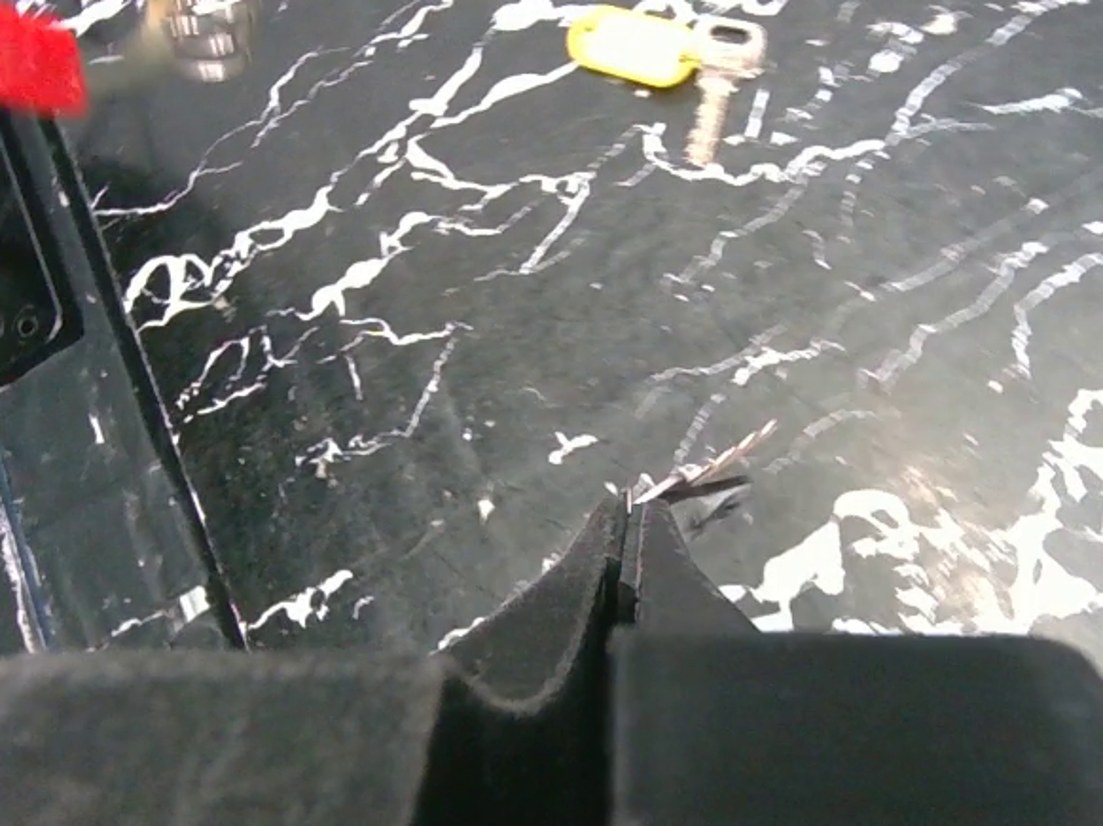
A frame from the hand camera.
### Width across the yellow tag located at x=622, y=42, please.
0.9 in.

